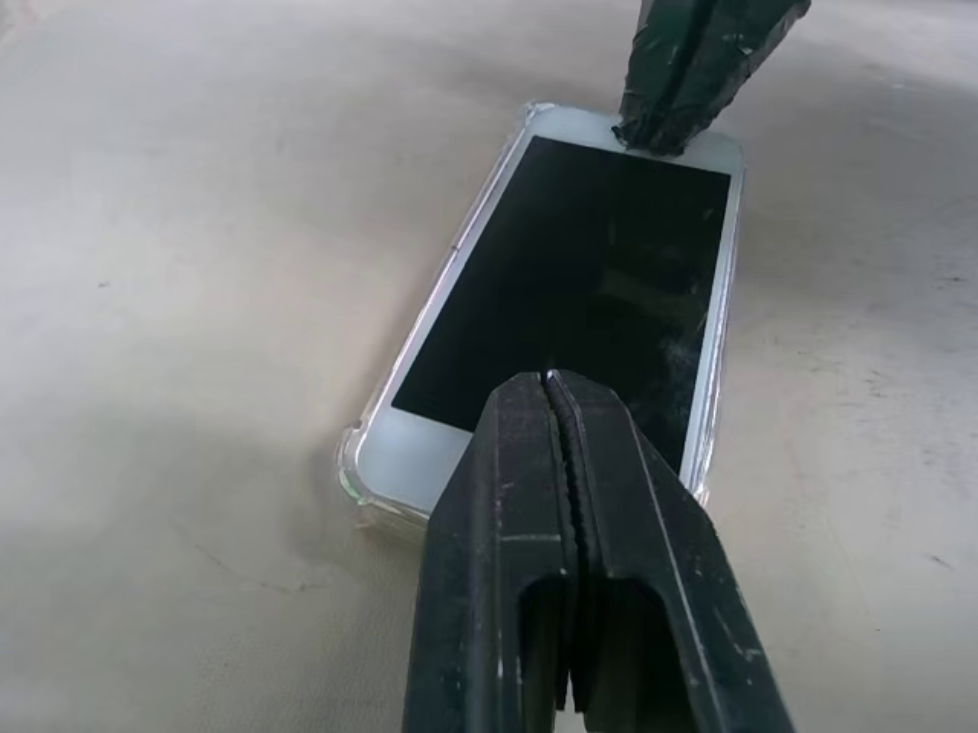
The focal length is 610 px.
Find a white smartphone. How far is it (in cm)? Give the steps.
Position in the image: (589, 266)
Opposite edges: (423, 310), (720, 346)
Size in the image = √((720 - 423)² + (346 - 310)²) = 299 px
Physical size ≈ 5.9 cm
Distance = focal length · physical size / size in the image = 610 · 5.9 / 299 = 12.0 cm
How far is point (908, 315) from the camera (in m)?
0.132
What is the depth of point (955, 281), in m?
0.139
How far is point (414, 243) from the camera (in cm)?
13.9
